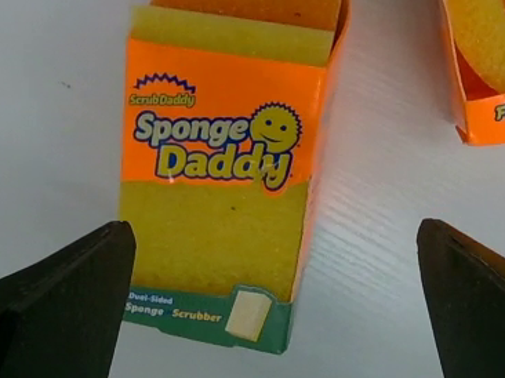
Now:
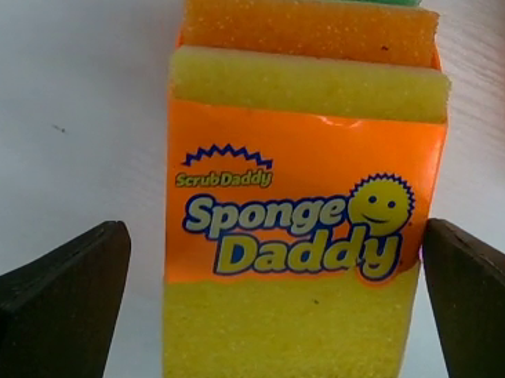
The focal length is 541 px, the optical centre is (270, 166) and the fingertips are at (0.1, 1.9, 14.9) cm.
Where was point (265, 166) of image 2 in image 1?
[190, 91]
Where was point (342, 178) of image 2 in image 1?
[246, 104]
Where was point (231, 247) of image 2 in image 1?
[167, 155]
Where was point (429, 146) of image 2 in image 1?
[313, 84]
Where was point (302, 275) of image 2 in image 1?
[219, 181]
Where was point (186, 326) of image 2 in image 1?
[136, 218]
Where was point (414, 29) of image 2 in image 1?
[321, 0]
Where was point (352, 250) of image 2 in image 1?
[254, 162]
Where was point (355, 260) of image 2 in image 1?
[256, 171]
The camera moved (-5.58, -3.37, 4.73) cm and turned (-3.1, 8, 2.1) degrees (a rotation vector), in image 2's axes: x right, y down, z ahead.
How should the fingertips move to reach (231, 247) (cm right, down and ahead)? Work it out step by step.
Same point in image 1: (167, 155)
Lens distortion: small
Without the rotation = (167, 155) rotated by (3.1, -8, -2.1) degrees = (85, 130)
Parallax in x = 85 - 231 = -146 px
Pixels from centre = 85 - 270 = -185 px
Depth = (focal length * move right - pixels from centre * move ahead) / parallax = (541 * (-5.58) - (-185) * 4.73) / (-146) = (-3018.78 - (-875.05)) / (-146) = -2143.73 / (-146) = 14.7 cm
Right of the camera = (x - centre x) * depth / focal length = (231 - 270) * 14.7 / 541 = -1.1 cm
Down from the camera = (y - centre y) * depth / focal length = (247 - 166) * 14.7 / 541 = 2.2 cm
From the fingertips = (right, down, depth) - fingertips = (-1.1, 2.2, 14.7) - (0.1, 1.9, 14.9) = (-1.2, 0.3, -0.2) cm
Between the fingers? yes
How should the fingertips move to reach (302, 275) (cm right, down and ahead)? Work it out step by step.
Same point in image 1: (219, 181)
Lens distortion: small
Without the rotation = (219, 181) rotated by (3.1, -8, -2.1) degrees = (141, 155)
Parallax in x = 141 - 302 = -161 px
Pixels from centre = 141 - 270 = -129 px
Depth = (focal length * move right - pixels from centre * move ahead) / parallax = (541 * (-5.58) - (-129) * 4.73) / (-161) = (-3018.78 - (-610.17)) / (-161) = -2408.61 / (-161) = 15.0 cm
Right of the camera = (x - centre x) * depth / focal length = (302 - 270) * 15.0 / 541 = 0.9 cm
Down from the camera = (y - centre y) * depth / focal length = (275 - 166) * 15.0 / 541 = 3.0 cm
From the fingertips = (right, down, depth) - fingertips = (0.9, 3.0, 15.0) - (0.1, 1.9, 14.9) = (0.8, 1.1, 0.1) cm
Between the fingers? yes
